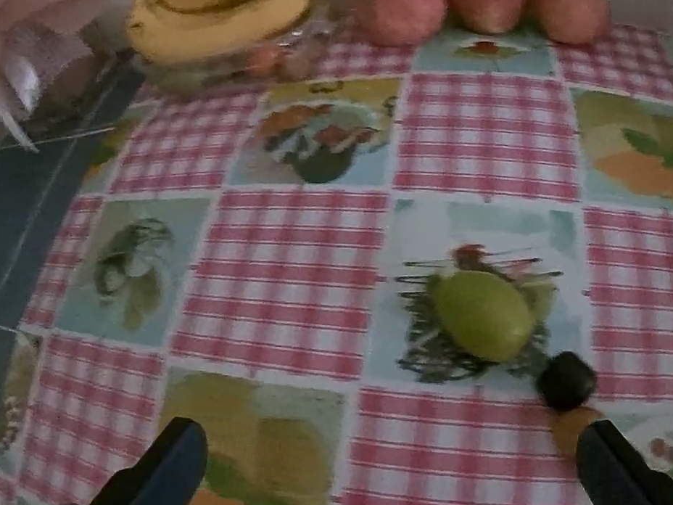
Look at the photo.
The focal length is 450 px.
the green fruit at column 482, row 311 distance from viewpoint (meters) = 0.203
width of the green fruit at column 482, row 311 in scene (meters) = 0.050
